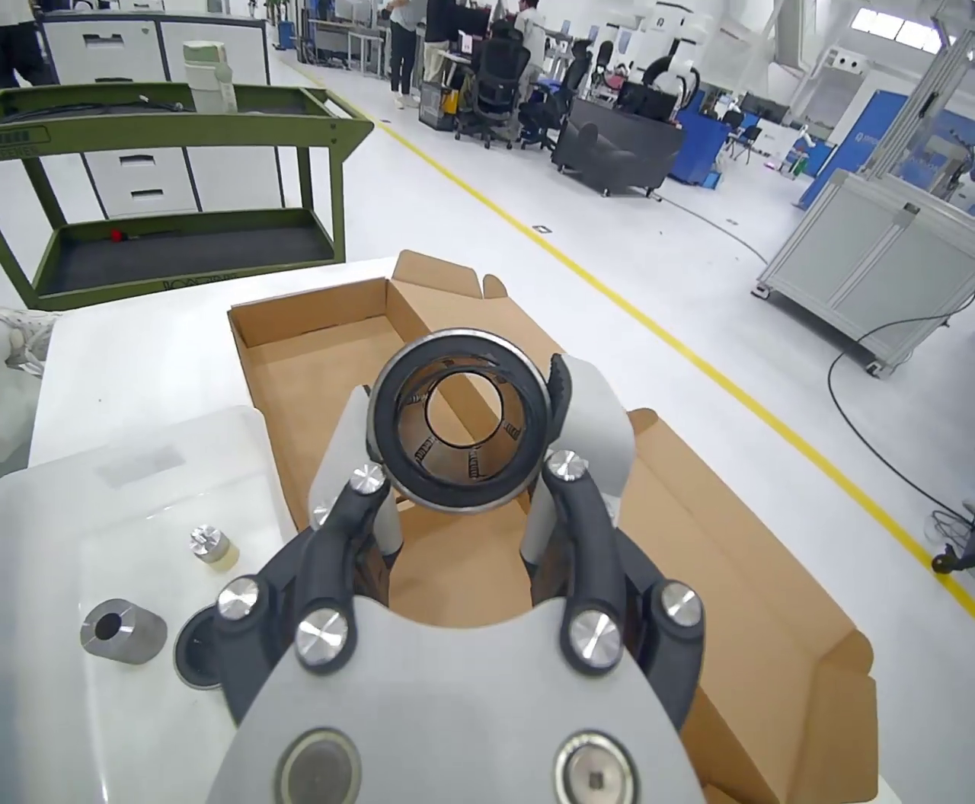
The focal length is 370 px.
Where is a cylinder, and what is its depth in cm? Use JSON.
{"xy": [116, 629], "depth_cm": 24.2}
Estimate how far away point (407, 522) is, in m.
0.342
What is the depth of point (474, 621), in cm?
32.2
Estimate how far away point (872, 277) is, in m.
1.958
